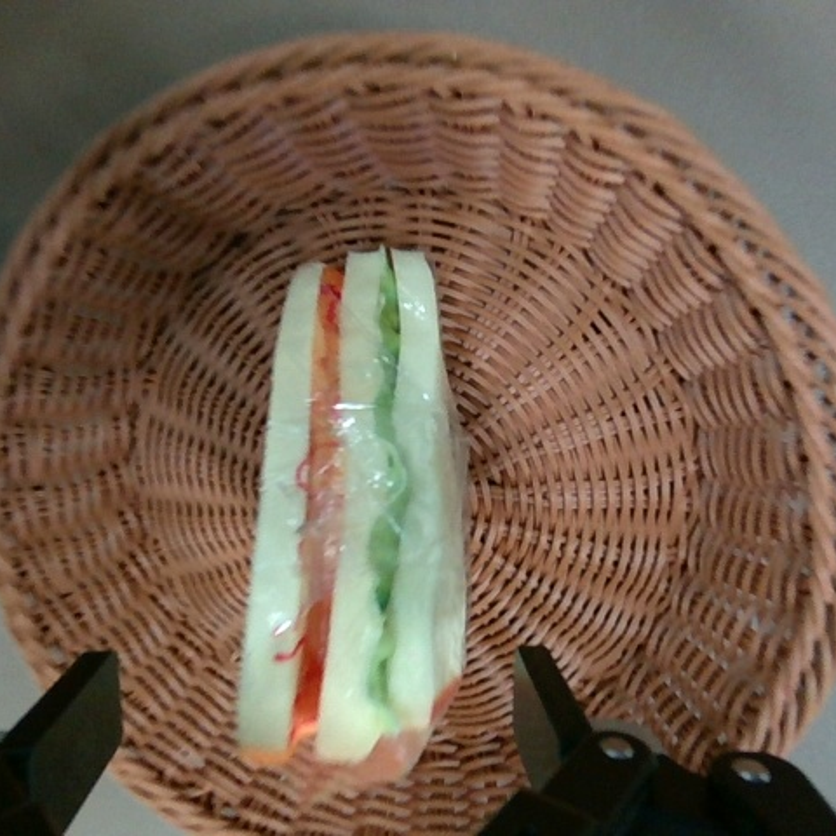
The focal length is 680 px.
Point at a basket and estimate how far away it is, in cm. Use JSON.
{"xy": [669, 453], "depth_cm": 23.5}
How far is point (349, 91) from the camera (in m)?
0.20
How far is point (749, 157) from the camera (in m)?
0.23
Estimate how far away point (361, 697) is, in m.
0.15
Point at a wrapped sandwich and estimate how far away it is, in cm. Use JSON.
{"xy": [359, 525], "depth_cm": 16.8}
